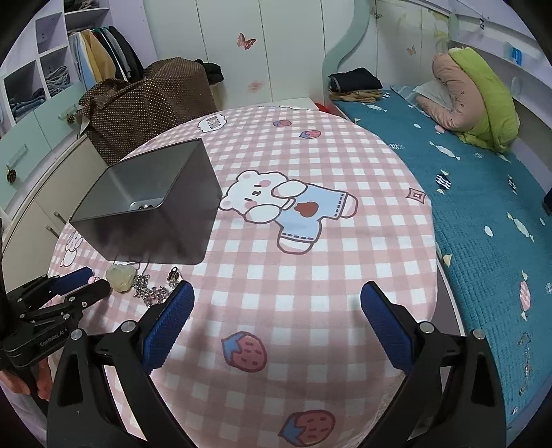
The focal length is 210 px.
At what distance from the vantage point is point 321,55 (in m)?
1.09

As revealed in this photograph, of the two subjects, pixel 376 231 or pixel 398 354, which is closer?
pixel 398 354

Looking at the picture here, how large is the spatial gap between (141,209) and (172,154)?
0.305 feet

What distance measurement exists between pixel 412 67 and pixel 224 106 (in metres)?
1.50

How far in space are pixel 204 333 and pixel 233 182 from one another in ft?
0.54

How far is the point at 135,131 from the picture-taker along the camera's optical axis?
696 millimetres

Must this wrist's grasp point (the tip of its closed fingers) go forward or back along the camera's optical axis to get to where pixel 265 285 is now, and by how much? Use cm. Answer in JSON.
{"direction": "forward", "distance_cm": 2.2}

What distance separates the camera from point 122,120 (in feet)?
2.14

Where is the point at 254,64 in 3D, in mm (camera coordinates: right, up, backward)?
(-146, 1074, -1136)

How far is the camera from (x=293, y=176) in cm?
22.8

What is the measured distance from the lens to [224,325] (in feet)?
0.44

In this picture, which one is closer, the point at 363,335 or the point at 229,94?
the point at 363,335

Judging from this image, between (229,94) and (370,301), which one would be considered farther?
(229,94)

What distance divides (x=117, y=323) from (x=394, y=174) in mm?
322

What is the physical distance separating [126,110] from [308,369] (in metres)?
0.99

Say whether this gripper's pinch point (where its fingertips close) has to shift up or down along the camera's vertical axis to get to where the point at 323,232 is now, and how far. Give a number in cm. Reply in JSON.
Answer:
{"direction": "up", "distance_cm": 3.0}

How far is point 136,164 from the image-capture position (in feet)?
0.66

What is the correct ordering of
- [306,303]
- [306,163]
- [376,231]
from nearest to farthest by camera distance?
[306,303], [376,231], [306,163]

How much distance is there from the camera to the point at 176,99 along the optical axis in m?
0.70

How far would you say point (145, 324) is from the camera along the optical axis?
6.8cm

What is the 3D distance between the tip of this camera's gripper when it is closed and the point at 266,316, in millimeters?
28

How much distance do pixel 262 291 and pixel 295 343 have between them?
0.04 metres

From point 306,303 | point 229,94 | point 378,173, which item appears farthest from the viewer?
point 229,94

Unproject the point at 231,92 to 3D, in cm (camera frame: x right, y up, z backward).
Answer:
(-31.5, 93.2, -128.0)

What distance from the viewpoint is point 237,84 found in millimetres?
1240

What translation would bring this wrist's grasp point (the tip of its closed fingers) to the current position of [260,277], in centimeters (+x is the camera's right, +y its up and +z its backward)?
(-1.3, -0.3, -2.6)

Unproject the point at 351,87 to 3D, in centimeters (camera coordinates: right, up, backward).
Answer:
(45.8, 82.9, -103.9)
